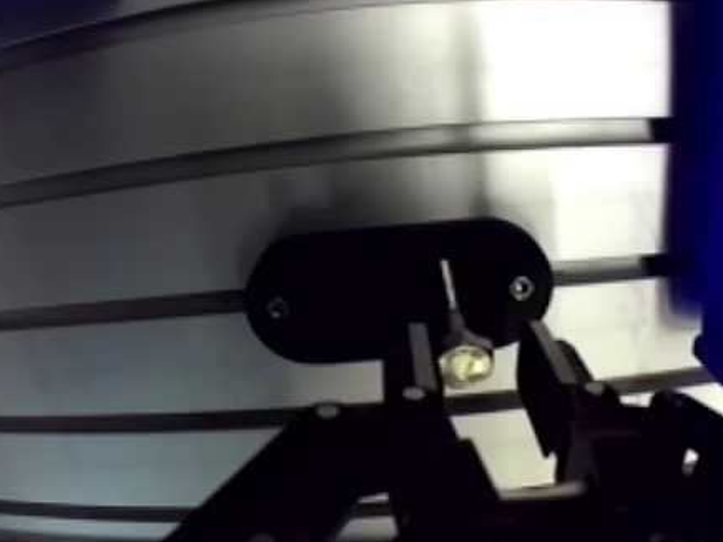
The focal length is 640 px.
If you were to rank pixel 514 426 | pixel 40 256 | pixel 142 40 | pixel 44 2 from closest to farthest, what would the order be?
pixel 44 2 → pixel 142 40 → pixel 40 256 → pixel 514 426

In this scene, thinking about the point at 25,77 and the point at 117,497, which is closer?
the point at 25,77

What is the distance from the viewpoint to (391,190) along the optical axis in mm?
210

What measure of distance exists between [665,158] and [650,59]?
0.036 metres

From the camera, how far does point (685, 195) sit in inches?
8.14

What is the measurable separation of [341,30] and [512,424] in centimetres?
15.9

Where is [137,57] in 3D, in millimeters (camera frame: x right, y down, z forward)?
(-74, -71, 194)

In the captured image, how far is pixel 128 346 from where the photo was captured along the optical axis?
23.1 cm

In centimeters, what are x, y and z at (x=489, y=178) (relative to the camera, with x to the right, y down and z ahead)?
(4.2, -3.1, 20.8)

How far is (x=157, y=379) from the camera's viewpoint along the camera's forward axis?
0.775 ft

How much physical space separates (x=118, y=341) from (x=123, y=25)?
11.7cm

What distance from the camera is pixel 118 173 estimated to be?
21.5 cm

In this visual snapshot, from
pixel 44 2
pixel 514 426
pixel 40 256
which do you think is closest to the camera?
pixel 44 2

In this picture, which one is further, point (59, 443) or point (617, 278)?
point (59, 443)

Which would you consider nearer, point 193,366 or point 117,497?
point 193,366

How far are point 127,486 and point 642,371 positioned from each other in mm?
222

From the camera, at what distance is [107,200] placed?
0.693 ft

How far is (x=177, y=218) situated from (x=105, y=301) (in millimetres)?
49

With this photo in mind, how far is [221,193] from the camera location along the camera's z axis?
0.211m

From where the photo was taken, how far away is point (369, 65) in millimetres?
195

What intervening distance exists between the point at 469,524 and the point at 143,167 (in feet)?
0.568

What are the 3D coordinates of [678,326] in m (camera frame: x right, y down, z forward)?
(0.123, 0.021, 0.225)

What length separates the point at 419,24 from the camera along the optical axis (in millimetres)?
190
